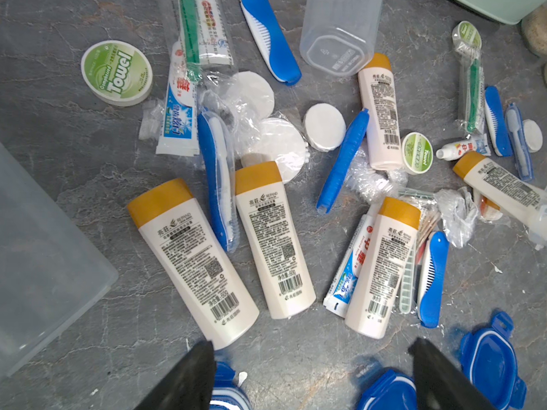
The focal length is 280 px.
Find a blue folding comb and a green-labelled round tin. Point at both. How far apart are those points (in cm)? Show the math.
Blue folding comb: pixel (269, 30), depth ≈ 27.5 cm
Green-labelled round tin: pixel (116, 71), depth ≈ 21.5 cm
Difference in the image plane ≈ 12.3 cm
Depth difference = 27.5 - 21.5 = 6.0 cm
Distance = √(difference in the image plane² + depth difference²) = √(12.3² + 6.0²) = 13.7 cm
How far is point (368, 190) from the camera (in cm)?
28.1
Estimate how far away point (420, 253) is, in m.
0.31
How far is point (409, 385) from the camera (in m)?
0.28
